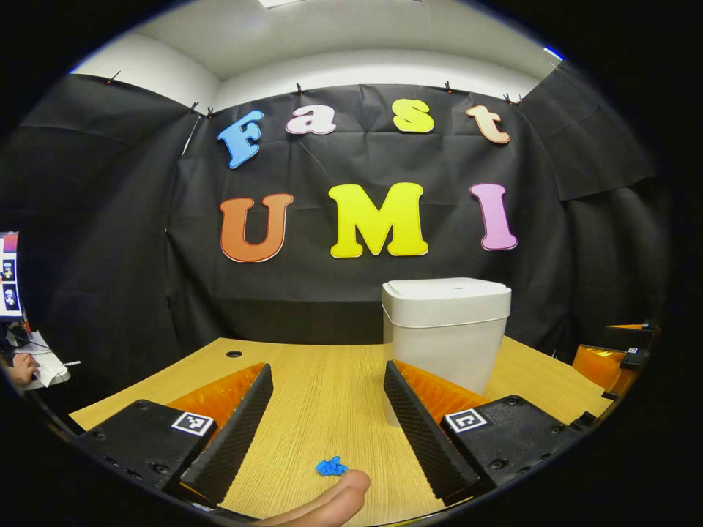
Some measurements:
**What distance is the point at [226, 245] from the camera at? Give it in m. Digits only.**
0.785

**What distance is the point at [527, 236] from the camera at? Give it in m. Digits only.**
0.757

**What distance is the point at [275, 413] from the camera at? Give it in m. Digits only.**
0.338

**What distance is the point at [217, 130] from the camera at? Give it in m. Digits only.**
0.827

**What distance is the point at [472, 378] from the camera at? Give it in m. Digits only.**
0.282

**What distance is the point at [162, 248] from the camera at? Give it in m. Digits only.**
0.762

